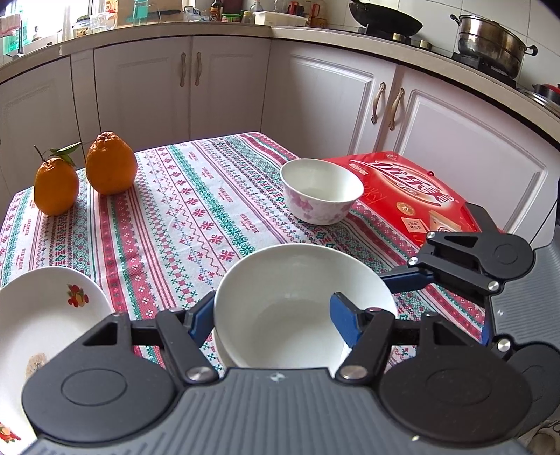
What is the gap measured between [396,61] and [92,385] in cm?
87.3

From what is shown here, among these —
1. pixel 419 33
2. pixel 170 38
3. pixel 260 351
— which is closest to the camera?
pixel 260 351

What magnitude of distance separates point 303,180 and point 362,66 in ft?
2.016

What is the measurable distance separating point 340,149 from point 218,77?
1.951 feet

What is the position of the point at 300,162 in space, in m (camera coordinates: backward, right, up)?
(-0.364, 0.033, 0.104)

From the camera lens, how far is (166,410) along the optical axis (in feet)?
0.148

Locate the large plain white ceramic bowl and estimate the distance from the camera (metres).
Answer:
(298, 298), 0.181 metres

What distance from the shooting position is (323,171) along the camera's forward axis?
37.3cm

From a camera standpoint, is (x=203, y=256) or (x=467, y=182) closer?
(x=203, y=256)

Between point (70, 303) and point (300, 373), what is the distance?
0.745ft

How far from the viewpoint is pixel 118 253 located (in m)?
0.257

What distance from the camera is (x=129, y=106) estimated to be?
78.3cm

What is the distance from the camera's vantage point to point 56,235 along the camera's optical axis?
0.258 meters

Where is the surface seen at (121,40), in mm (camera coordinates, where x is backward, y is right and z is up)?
(-575, -528, 659)

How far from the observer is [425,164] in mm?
676

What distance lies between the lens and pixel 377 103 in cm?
70.6

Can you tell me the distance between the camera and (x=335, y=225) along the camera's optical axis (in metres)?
0.343

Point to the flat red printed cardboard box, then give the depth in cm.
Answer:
(403, 189), 48.6 cm

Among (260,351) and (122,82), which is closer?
(260,351)
